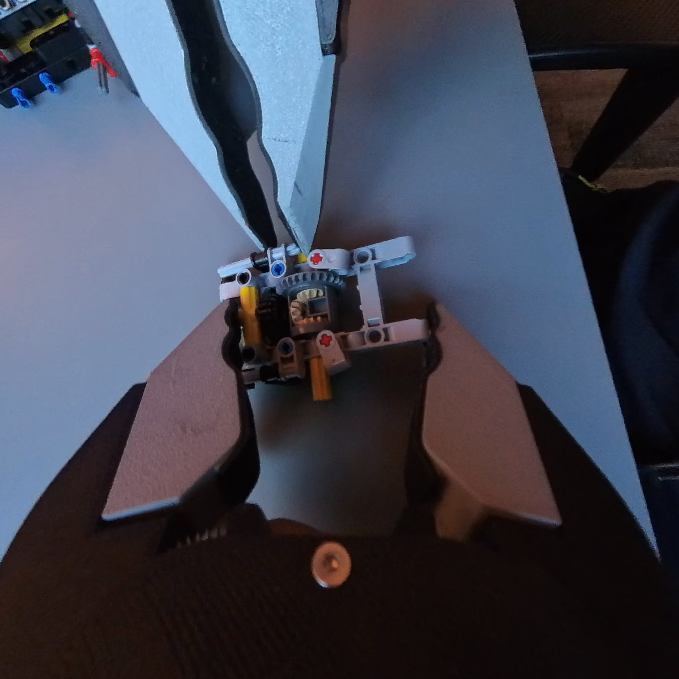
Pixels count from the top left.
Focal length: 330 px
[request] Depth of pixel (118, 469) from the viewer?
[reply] 6.7 cm.
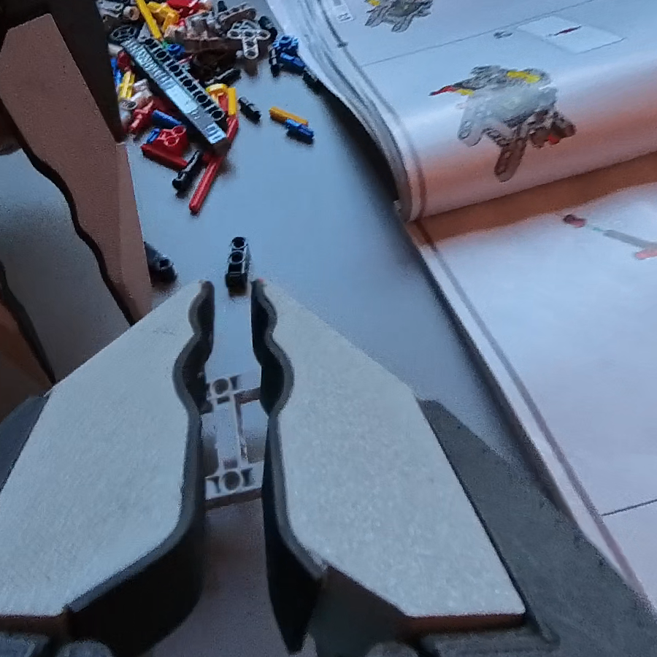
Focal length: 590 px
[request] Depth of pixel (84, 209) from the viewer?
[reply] 17.0 cm.
